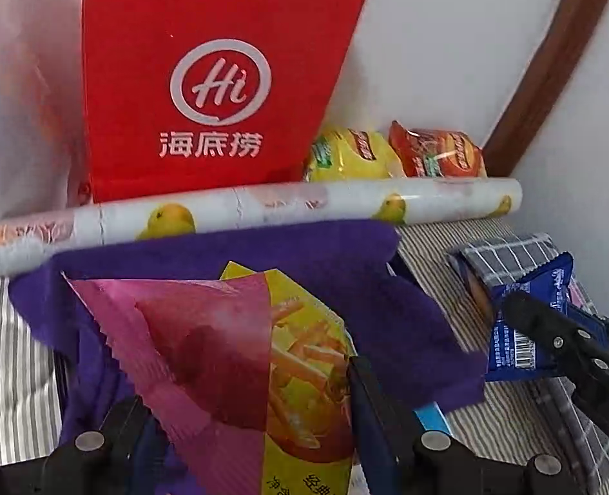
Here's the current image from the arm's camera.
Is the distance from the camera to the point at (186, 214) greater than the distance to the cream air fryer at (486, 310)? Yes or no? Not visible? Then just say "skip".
skip
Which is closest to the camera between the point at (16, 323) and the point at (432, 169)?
The point at (16, 323)
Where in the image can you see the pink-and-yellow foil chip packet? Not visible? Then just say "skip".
(262, 384)
